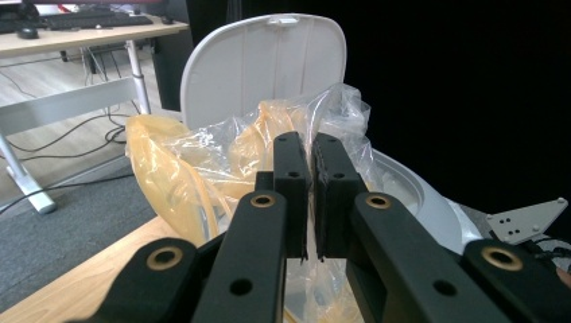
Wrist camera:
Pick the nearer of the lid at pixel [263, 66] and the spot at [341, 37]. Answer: The lid at pixel [263, 66].
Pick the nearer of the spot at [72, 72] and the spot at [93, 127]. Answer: The spot at [93, 127].
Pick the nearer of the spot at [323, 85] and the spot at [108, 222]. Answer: The spot at [323, 85].
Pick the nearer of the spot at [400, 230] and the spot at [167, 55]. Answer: The spot at [400, 230].
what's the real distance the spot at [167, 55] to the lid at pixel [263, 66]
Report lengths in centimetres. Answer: 182.8 cm.
